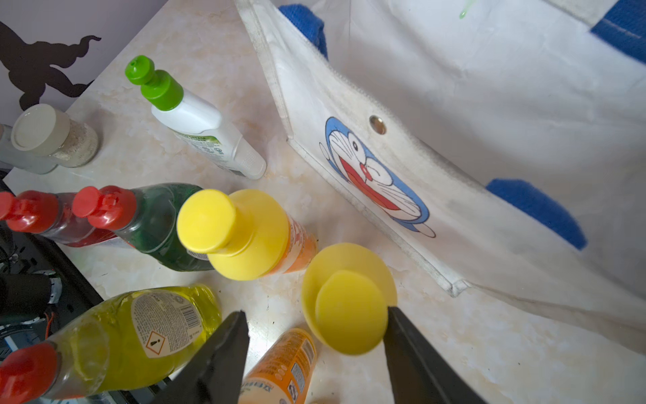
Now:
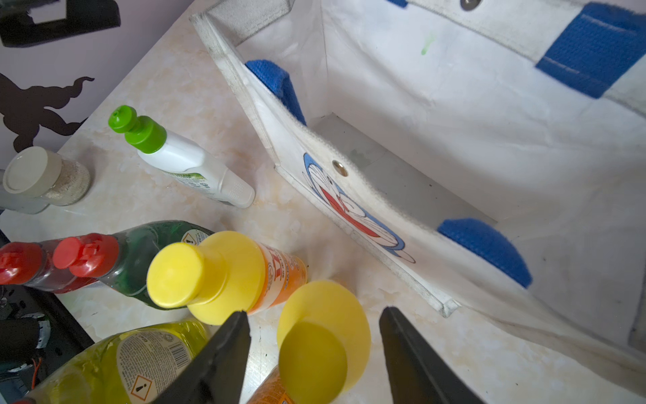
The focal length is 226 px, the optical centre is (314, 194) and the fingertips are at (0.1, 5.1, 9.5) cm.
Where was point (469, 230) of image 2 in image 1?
[521, 189]
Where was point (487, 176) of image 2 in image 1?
[513, 157]
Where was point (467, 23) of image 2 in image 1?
out of view
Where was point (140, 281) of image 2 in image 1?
[155, 239]
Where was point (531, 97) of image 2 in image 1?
[579, 66]
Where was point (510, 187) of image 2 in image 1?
[538, 168]
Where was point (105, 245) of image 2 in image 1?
[124, 198]
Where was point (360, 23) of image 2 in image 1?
out of view
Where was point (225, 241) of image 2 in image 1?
[251, 197]
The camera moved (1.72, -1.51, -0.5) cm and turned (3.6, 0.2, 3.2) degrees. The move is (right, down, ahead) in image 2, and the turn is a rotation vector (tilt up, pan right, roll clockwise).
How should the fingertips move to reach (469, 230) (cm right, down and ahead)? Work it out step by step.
Match in image 1: (521, 189)
Lens distortion: small
Without the rotation = (521, 189) rotated by (-3.6, -0.2, -3.2) degrees = (519, 192)
Shift in x = 519 - 469 = 50 px
Pixels from centre = 519 - 314 = 205 px
Depth = (focal length * move right - pixels from centre * move ahead) / shift = (226 * 1.72 - 205 * (-0.5)) / 50 = (388.72 - (-102.5)) / 50 = 491.22 / 50 = 9.8 cm
Right of the camera: about 6.7 cm
Down from the camera: about 1.4 cm
From the fingertips = (right, down, depth) - fingertips = (6.7, 1.4, 9.8) - (0.1, 5.1, 9.5) = (6.6, -3.7, 0.3) cm
Is that point where the fingertips would close? no
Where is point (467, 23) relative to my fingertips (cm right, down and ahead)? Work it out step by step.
Match in image 1: out of view, so can't triangulate
Depth by eye: about 16.9 cm
Right of the camera: about 11.5 cm
Down from the camera: about -11.9 cm
From the fingertips = (right, down, depth) - fingertips = (11.5, -11.9, 16.9) - (0.1, 5.1, 9.5) = (11.4, -17.0, 7.4) cm
Is that point where the fingertips would close? no
